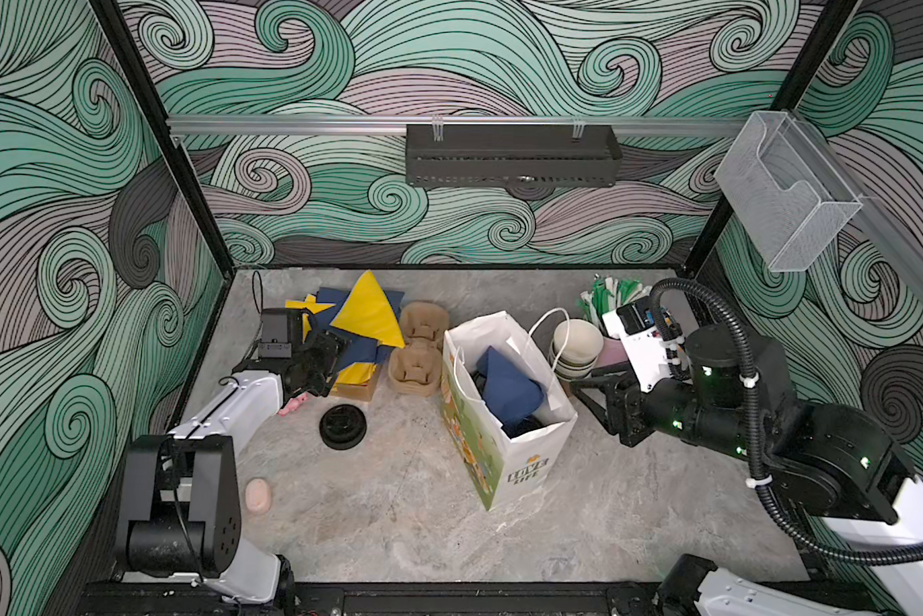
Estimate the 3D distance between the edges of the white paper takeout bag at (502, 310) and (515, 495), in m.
0.297
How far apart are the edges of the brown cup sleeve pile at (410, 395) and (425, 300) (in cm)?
22.7
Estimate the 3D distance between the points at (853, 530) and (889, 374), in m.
0.512
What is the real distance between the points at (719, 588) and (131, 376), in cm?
98.7
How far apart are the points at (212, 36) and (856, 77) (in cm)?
108.2
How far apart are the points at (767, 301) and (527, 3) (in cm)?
74.9
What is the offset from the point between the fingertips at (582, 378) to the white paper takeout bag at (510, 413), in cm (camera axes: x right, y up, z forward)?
-6.6, -7.7, 15.5
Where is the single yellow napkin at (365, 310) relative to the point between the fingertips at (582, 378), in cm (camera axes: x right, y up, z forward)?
-33.5, 8.1, 45.4
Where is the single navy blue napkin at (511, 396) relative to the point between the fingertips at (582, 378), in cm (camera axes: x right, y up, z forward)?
-6.2, -5.3, 16.9
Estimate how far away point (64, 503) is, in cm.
73.8
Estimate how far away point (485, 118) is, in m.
0.954
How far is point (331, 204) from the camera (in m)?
1.149
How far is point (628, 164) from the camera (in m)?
1.046
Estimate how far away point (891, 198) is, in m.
0.732
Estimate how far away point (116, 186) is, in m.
0.857
